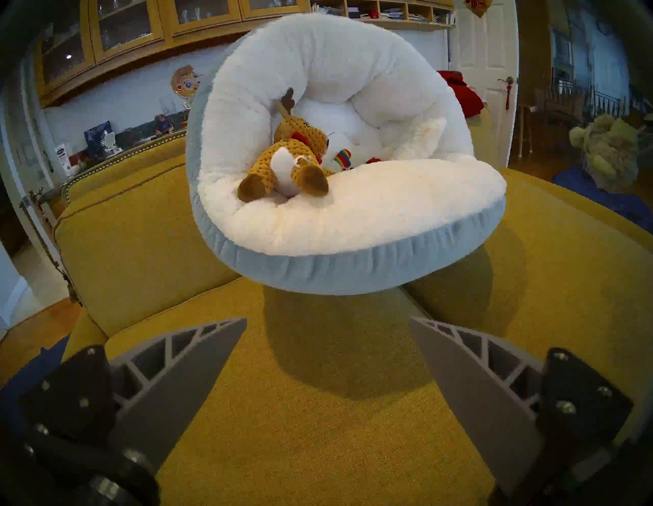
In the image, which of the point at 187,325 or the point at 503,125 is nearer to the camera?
the point at 187,325

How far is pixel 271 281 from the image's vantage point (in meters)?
0.23

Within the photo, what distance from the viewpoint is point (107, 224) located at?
440 millimetres

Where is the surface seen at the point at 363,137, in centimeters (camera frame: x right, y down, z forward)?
(7.9, -25.2, 52.3)

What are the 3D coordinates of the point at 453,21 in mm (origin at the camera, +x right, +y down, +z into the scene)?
(1086, -1996, 1685)

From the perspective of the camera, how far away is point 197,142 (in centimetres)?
25.6

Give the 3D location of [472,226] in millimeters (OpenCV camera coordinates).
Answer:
(165, -30, 269)

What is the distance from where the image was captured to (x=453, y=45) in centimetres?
204.6

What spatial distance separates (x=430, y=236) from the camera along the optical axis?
9.55 inches

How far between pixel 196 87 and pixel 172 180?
1509 mm

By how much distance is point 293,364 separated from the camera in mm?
306

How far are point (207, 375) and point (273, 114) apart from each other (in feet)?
1.06

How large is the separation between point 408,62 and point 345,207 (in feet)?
1.12

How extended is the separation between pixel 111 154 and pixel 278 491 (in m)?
1.68

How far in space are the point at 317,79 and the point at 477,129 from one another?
1.906ft

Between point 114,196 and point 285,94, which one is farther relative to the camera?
point 114,196

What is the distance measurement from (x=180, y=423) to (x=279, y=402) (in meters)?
0.24

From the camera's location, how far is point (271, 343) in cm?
33.6

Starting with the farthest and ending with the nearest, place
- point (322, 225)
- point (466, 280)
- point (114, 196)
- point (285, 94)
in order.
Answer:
point (114, 196), point (466, 280), point (285, 94), point (322, 225)

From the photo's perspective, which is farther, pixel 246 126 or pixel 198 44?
pixel 198 44

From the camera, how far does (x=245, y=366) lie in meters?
0.32

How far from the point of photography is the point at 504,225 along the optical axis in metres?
0.47

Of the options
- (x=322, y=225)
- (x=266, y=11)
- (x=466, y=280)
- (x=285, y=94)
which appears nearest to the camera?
(x=322, y=225)
